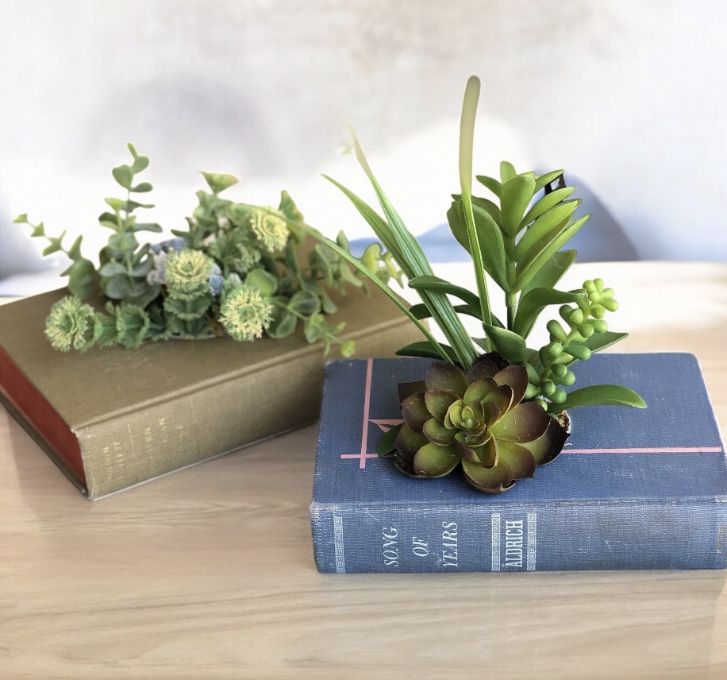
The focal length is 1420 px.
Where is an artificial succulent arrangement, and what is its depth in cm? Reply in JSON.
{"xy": [500, 365], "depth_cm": 69.2}
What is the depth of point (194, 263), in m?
0.80
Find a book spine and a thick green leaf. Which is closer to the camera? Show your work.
Book spine: pixel (217, 417), depth ≈ 78.7 cm
Thick green leaf: pixel (371, 278), depth ≈ 67.8 cm
Depths: 67.8 < 78.7
Answer: thick green leaf
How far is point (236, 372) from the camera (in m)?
0.78
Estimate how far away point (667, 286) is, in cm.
99.6
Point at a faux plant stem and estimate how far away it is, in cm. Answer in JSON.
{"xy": [467, 187], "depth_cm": 64.0}
